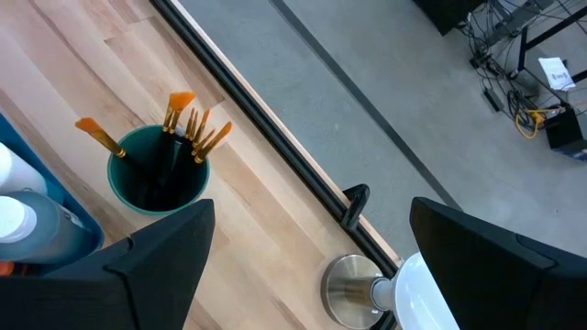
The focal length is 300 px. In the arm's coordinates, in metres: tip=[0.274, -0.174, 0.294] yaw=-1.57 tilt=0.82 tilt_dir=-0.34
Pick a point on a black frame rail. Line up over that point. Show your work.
Black frame rail: pixel (345, 214)
Going straight down, the gripper lands at: (218, 266)
Gap right in the image ≈ 0.182 m
Gap up in the image ≈ 0.080 m
Image right, in the arm's axes = (cos(yaw), sin(yaw)) = (cos(-1.57), sin(-1.57)) = (0.001, -1.000)
Image up, in the arm's axes = (-sin(yaw), cos(yaw)) = (1.000, 0.001)
Move = gap right × image right + gap up × image up = 0.182 × (0.001, -1.000) + 0.080 × (1.000, 0.001) = (0.080, -0.182) m
New position = tip + move = (0.274, -0.174) + (0.080, -0.182) = (0.354, -0.356) m
Distance to move = √(0.080² + (-0.182)²) = 0.199 m
Lined up before the move (within 0.02 m)? 0.199 ≥ 0.02, so no
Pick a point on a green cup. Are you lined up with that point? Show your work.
Green cup: pixel (129, 184)
Going straight down, the gripper lands at: (218, 266)
Gap right in the image ≈ -0.105 m
Gap up in the image ≈ 0.070 m
Image right, in the arm's axes = (cos(yaw), sin(yaw)) = (cos(-1.57), sin(-1.57)) = (0.001, -1.000)
Image up, in the arm's axes = (-sin(yaw), cos(yaw)) = (1.000, 0.001)
Move = gap right × image right + gap up × image up = -0.105 × (0.001, -1.000) + 0.070 × (1.000, 0.001) = (0.070, 0.105) m
New position = tip + move = (0.274, -0.174) + (0.070, 0.105) = (0.344, -0.069) m
Distance to move = √(0.070² + 0.105²) = 0.126 m
Lined up (within 0.02 m)? 0.126 ≥ 0.02, so no
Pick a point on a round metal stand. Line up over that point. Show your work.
Round metal stand: pixel (351, 273)
Going straight down, the gripper lands at: (218, 266)
Gap right in the image ≈ 0.188 m
Gap up in the image ≈ -0.005 m
Image right, in the arm's axes = (cos(yaw), sin(yaw)) = (cos(-1.57), sin(-1.57)) = (0.001, -1.000)
Image up, in the arm's axes = (-sin(yaw), cos(yaw)) = (1.000, 0.001)
Move = gap right × image right + gap up × image up = 0.188 × (0.001, -1.000) + (-0.005) × (1.000, 0.001) = (-0.005, -0.188) m
New position = tip + move = (0.274, -0.174) + (-0.005, -0.188) = (0.269, -0.362) m
Distance to move = √((-0.005)² + (-0.188)²) = 0.188 m
Lined up before the move (within 0.02 m)? 0.188 ≥ 0.02, so no
